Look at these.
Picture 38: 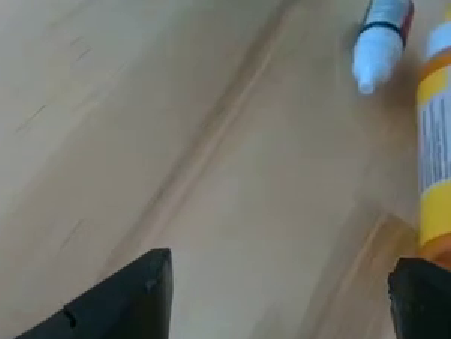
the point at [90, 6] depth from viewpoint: 169 millimeters.
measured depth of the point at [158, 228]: 141 millimeters.
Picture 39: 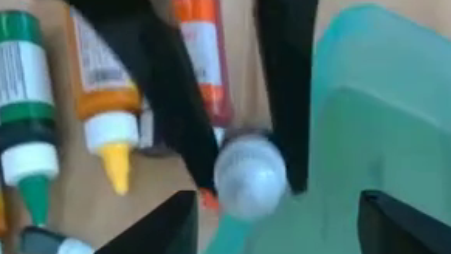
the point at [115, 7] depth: 122 millimeters.
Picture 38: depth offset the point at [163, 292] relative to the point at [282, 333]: -44 millimeters.
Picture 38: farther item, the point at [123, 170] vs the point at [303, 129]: The point at [303, 129].
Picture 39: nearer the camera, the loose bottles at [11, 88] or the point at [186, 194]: The point at [186, 194].
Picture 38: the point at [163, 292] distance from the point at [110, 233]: 48 millimeters.
